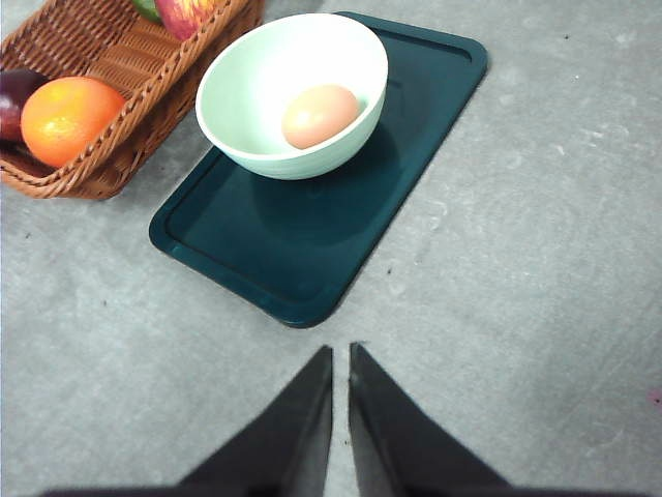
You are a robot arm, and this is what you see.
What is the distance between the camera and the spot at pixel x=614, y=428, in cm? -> 23.9 cm or so.
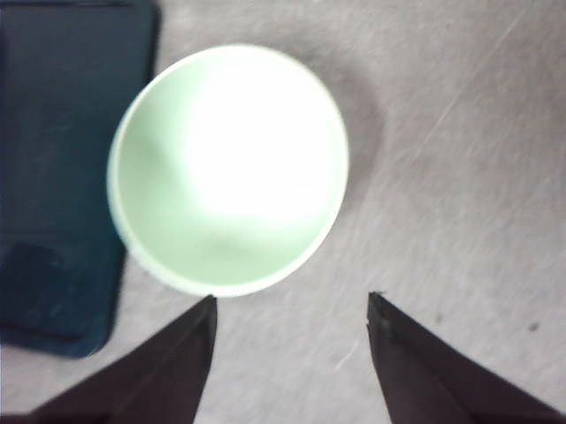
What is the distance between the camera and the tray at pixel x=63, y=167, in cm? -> 29.6 cm or so.
